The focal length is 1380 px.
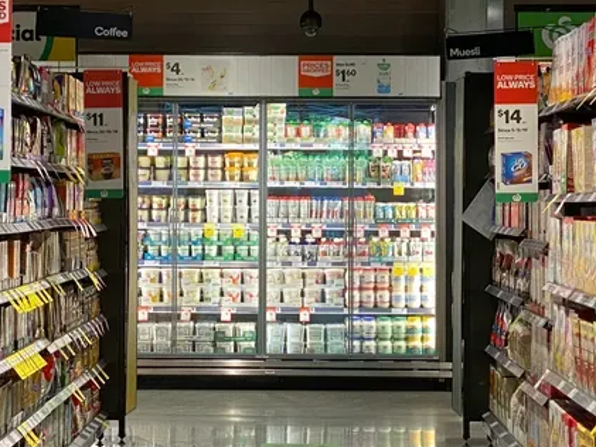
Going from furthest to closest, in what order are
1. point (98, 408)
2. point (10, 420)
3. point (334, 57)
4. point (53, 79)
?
point (334, 57) → point (98, 408) → point (53, 79) → point (10, 420)

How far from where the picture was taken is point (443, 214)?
40.2 ft

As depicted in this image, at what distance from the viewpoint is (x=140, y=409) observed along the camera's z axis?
11.6 m

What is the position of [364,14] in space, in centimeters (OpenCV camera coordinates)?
(66, -206, 1374)

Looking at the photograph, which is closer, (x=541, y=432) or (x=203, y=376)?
(x=541, y=432)

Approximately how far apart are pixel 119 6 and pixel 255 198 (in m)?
2.39

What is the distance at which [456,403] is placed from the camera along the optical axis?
1086 centimetres

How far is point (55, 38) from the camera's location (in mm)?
11776

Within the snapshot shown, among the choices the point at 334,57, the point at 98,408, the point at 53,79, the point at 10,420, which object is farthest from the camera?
the point at 334,57

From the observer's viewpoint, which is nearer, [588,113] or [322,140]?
[588,113]

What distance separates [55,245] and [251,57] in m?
4.72

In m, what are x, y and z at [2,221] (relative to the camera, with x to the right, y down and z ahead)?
(-1.43, -0.01, 6.65)

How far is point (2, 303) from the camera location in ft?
21.6

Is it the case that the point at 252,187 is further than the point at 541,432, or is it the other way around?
the point at 252,187

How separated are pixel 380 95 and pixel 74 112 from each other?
4.57 meters

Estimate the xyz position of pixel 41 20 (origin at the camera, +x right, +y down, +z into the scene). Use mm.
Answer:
(-2130, -1687, 11489)

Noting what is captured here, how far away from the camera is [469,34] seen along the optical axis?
10.5 m

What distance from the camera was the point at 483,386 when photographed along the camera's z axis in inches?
396

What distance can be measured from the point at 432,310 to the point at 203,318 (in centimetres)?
220

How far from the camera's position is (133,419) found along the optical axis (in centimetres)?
1098

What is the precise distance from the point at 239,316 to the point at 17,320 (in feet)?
20.4

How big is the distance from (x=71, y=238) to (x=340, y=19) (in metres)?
5.62

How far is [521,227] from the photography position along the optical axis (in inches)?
344
